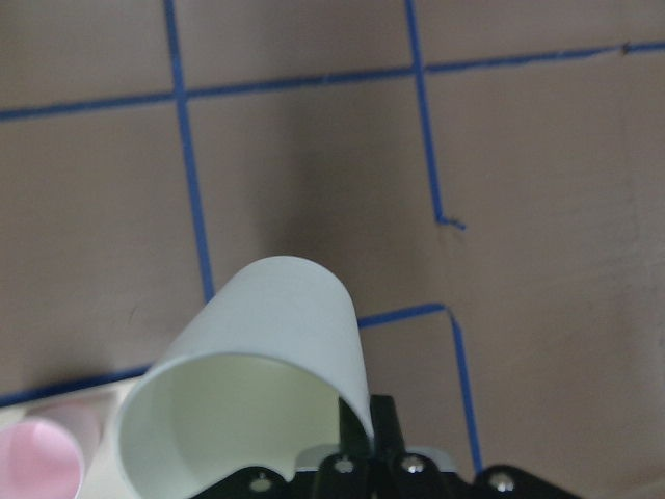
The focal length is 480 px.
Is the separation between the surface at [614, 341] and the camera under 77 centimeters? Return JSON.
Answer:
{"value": true}
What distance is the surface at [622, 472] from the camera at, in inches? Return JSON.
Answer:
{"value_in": 21.0}
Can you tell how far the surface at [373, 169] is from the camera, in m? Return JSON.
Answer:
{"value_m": 0.493}
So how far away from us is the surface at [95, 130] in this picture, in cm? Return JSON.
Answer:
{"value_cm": 44.4}
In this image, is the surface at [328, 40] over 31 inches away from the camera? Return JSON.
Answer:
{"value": false}
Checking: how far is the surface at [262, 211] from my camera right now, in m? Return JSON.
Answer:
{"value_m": 0.471}
